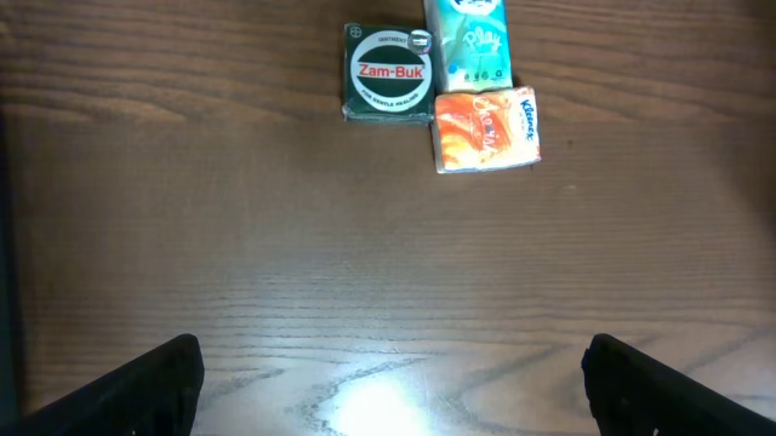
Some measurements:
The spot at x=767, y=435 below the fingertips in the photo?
Yes.
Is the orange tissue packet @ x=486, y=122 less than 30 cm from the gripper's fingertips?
Yes
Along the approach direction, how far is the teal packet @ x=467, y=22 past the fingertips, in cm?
22.8 cm more.
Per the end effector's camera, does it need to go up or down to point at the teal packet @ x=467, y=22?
Up, in the image.
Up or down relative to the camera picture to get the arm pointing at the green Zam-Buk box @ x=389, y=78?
Up from the camera's view.
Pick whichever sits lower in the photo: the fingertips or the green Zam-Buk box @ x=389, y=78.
In the photo, the fingertips appear lower than the green Zam-Buk box @ x=389, y=78.
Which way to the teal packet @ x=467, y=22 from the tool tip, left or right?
Easy: right.
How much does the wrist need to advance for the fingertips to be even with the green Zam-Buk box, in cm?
21.4 cm ahead.
